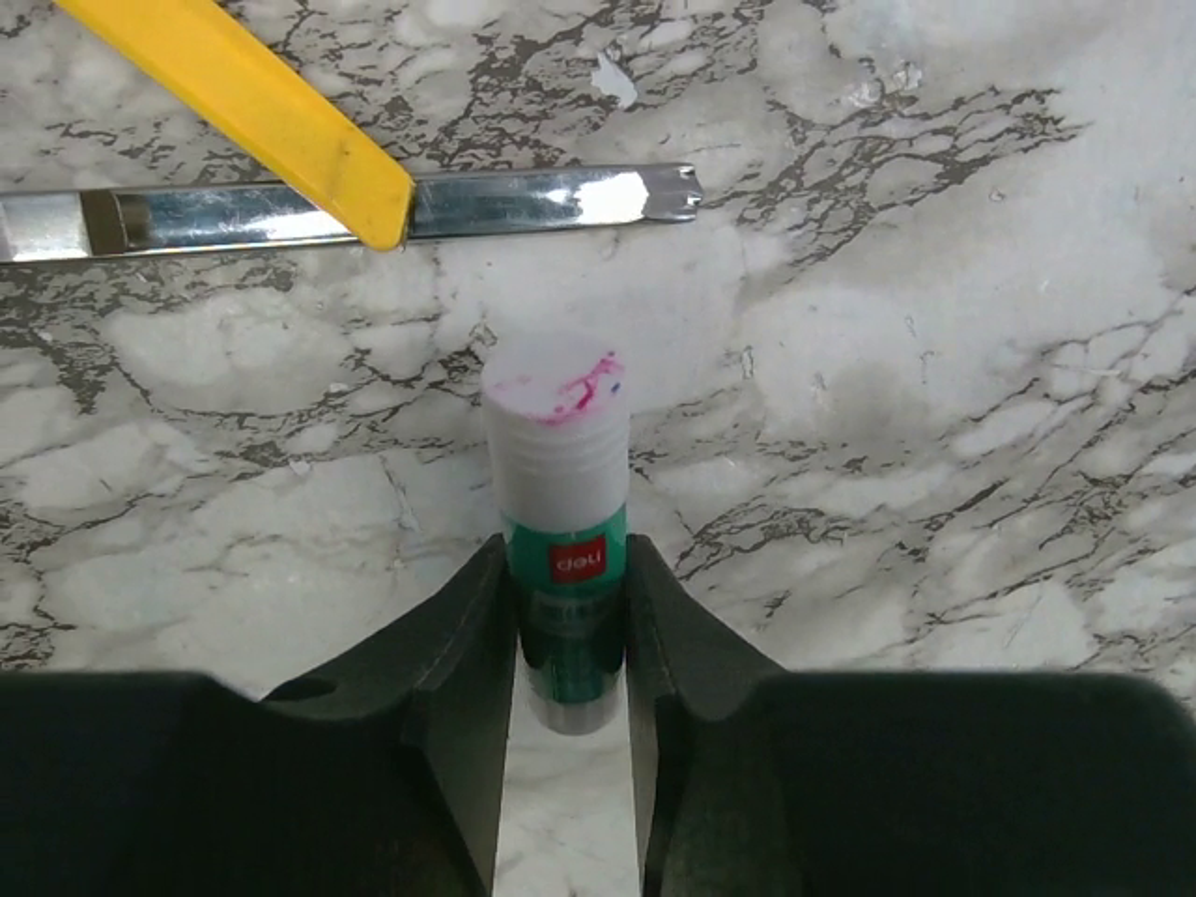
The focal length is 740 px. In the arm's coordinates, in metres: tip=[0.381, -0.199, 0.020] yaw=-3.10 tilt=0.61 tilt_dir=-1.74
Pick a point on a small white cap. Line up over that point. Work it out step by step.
Small white cap: at (554, 391)
Where the gripper would land: (571, 550)
Gap right in the picture ≈ -0.006 m
Gap up in the picture ≈ 0.041 m
Picture right, in the arm's axes = (cos(yaw), sin(yaw)) = (cos(-3.10), sin(-3.10)) = (-0.999, -0.042)
Picture up, in the arm's axes = (-sin(yaw), cos(yaw)) = (0.042, -0.999)
Move = gap right · picture right + gap up · picture up = -0.006 · (-0.999, -0.042) + 0.041 · (0.042, -0.999) = (0.008, -0.041) m
Goal = tip + move = (0.381, -0.199) + (0.008, -0.041) = (0.389, -0.240) m
Length of the move = √(0.008² + (-0.041)²) = 0.042 m
Already lined up (within 0.02 m)? 0.042 ≥ 0.02, so no
